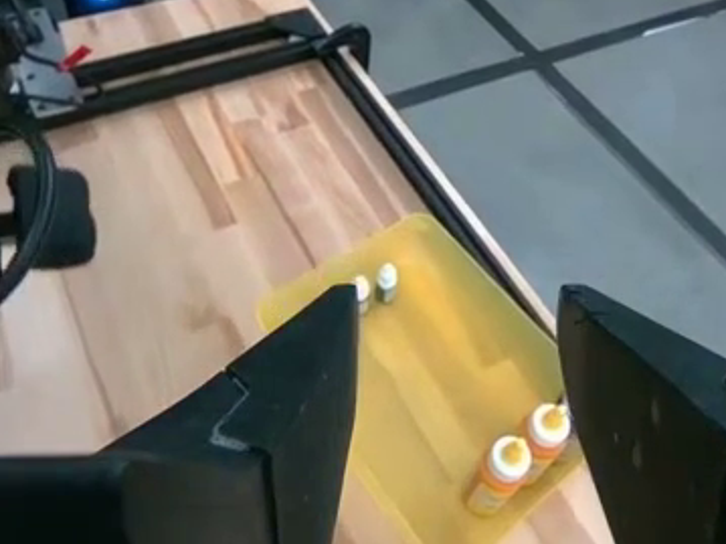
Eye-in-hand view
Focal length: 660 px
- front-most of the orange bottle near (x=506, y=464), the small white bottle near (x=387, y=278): orange bottle
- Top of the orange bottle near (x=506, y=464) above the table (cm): 10.4
